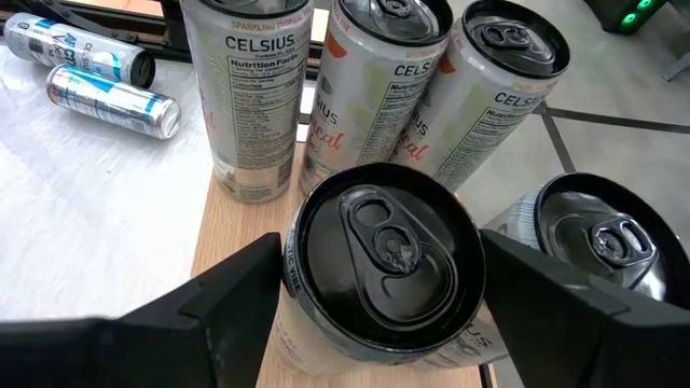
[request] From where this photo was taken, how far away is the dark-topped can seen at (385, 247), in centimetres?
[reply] 10 cm
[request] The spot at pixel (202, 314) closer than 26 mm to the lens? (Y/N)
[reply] N
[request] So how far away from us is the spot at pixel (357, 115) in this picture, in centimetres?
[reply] 18 cm
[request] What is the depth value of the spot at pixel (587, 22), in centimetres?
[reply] 258 cm
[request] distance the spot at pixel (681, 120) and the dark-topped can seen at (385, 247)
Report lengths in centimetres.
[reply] 299 cm
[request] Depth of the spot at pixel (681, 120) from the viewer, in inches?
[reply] 85 in
